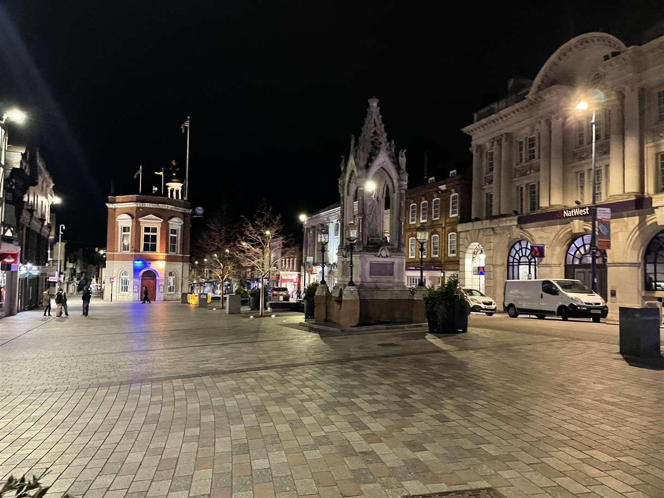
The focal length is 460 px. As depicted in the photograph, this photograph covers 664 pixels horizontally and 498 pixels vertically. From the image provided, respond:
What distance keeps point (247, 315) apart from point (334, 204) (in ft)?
119

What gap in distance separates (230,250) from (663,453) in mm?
42096

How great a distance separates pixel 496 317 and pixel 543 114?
53.5ft

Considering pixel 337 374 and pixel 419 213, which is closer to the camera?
pixel 337 374

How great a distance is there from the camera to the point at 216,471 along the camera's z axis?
14.2ft

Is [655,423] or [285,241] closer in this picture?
[655,423]

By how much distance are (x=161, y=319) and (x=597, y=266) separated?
25.8 metres

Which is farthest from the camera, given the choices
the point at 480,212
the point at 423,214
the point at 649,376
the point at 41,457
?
the point at 423,214

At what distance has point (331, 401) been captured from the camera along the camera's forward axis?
661cm

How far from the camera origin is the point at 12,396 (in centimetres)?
729

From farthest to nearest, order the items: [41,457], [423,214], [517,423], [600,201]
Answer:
1. [423,214]
2. [600,201]
3. [517,423]
4. [41,457]

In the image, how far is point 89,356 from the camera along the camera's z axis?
37.0 ft

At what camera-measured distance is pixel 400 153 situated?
55.4 ft

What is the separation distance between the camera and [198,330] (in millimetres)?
17219

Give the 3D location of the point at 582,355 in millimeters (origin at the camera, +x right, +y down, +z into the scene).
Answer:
(5433, 2314, 10023)

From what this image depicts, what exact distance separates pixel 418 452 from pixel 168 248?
1917 inches

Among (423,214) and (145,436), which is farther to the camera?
(423,214)

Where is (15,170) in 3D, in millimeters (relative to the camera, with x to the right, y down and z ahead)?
(-17357, -4292, 25391)

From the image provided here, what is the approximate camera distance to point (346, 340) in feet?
42.9

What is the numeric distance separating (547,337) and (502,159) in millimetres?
25035

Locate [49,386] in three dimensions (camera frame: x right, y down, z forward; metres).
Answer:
(-4.88, 2.38, 8.00)

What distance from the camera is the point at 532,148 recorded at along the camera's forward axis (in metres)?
33.8

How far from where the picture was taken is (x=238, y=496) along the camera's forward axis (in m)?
3.86
